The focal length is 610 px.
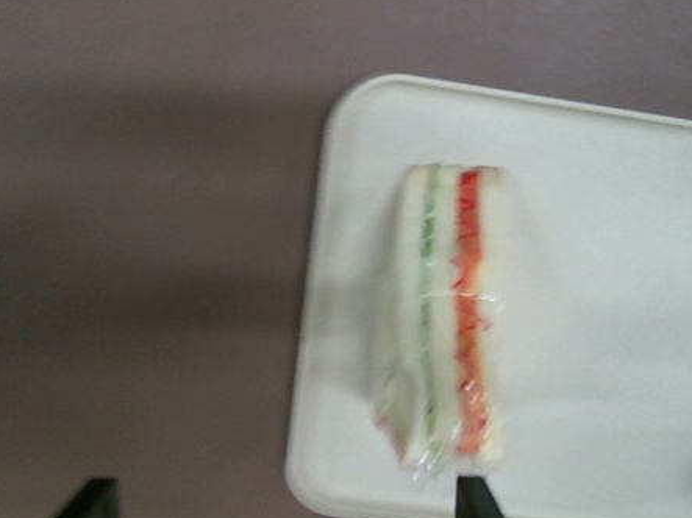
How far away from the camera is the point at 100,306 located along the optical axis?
350 mm

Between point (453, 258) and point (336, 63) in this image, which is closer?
point (453, 258)

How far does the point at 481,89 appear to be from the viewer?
1.008 feet

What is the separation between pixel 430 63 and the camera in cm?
30.6

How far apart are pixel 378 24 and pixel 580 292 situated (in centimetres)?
18.3

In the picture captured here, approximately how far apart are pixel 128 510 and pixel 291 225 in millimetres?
214

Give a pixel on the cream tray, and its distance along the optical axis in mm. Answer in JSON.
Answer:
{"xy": [649, 273], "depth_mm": 332}

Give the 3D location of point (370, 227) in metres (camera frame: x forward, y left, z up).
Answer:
(0.330, -0.014, 0.018)

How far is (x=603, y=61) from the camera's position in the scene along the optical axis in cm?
30.2

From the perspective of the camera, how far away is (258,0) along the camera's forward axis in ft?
0.987

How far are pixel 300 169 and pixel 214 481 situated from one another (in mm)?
202

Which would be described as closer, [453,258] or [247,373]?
[453,258]

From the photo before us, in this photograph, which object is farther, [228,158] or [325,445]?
[325,445]

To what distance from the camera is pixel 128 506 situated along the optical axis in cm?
38.7

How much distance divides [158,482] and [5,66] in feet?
0.833

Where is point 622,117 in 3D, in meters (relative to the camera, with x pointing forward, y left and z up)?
(0.309, -0.145, 0.074)

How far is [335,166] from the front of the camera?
322 mm

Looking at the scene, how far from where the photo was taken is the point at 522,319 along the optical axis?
34.2 centimetres

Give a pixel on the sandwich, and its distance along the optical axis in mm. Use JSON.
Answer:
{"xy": [447, 320], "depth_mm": 261}
